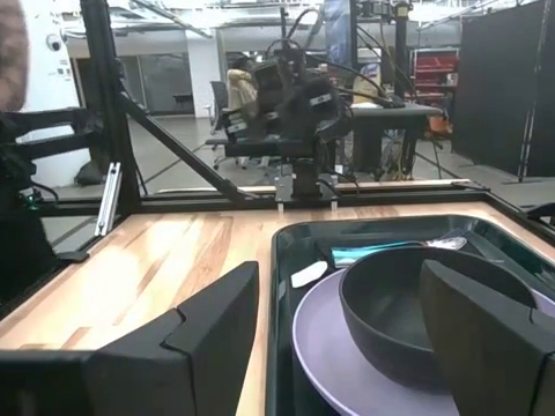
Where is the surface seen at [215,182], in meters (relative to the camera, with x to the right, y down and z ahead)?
(-0.120, -0.051, 0.757)

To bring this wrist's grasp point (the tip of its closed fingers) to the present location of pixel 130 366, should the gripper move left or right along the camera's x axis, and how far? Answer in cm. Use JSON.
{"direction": "left", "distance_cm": 3.5}

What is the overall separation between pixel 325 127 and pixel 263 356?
1.237ft

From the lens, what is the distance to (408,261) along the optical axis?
14.17 inches

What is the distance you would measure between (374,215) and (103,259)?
1.529ft

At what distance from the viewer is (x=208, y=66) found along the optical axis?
451.3 centimetres

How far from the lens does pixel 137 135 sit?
818 millimetres

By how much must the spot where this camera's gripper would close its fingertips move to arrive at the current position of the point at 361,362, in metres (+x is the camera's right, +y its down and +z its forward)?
(0.057, 0.119, 0.224)

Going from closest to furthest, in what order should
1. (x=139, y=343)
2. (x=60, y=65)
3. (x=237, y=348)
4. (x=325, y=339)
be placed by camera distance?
(x=139, y=343)
(x=237, y=348)
(x=325, y=339)
(x=60, y=65)

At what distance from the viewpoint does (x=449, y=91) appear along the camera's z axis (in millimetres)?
4095

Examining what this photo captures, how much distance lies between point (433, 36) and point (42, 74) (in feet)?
12.507

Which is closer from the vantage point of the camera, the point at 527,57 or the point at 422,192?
the point at 422,192

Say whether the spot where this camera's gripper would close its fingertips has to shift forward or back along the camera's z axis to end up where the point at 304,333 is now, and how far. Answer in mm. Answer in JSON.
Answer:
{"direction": "forward", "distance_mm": 240}

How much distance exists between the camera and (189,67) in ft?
14.671

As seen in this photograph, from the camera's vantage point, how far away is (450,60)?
399.9 centimetres

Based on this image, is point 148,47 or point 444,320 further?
point 148,47

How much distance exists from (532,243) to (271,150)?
1.493ft

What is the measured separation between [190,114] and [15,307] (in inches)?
173.14

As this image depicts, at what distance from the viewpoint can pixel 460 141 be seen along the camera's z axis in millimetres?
3925

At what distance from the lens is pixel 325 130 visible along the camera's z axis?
61.0cm

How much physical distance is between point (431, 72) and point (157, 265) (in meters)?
4.295

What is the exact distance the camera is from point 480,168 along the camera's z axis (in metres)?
3.559

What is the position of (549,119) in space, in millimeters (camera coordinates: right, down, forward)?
(2224, -723, 2922)

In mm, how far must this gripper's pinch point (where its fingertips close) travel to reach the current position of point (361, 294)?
243

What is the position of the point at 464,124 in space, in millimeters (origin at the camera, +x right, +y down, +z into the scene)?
(1953, -876, 3820)

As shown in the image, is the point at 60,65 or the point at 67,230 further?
the point at 60,65

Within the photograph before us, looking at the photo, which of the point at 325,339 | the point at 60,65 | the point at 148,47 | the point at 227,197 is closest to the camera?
the point at 325,339
